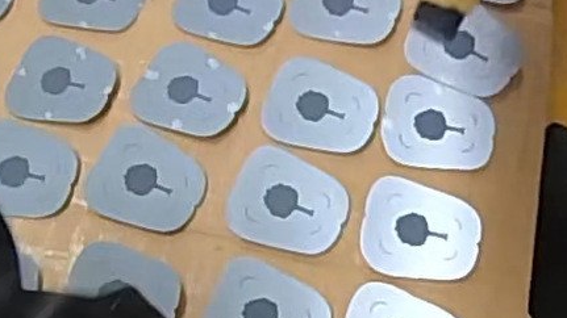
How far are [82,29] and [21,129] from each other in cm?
4.6

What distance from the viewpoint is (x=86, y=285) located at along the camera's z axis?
0.872ft

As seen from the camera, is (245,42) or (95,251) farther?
(245,42)

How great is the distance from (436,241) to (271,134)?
0.066 metres

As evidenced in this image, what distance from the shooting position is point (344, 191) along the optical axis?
0.935ft

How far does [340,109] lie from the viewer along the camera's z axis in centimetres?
29.7

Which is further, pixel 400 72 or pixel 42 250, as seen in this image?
pixel 400 72

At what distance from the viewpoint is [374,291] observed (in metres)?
0.271

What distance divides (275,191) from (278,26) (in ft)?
0.212

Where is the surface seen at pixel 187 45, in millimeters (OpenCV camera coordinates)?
(-36, -42, 301)

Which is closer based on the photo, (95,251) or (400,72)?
(95,251)

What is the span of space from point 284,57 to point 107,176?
0.078m

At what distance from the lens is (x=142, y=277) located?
0.875 ft

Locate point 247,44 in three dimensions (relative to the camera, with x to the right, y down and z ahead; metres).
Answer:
(-0.013, -0.043, 0.304)

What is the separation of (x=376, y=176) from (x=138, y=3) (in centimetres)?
11.0

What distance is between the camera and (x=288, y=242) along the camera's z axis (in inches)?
10.93

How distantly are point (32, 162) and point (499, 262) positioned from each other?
0.533 feet

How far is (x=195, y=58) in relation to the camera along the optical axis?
299 millimetres

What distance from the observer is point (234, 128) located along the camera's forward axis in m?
0.290

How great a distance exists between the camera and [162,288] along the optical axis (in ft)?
0.867

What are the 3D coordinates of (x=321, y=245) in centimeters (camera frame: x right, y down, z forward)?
(1.2, 2.9, 27.7)
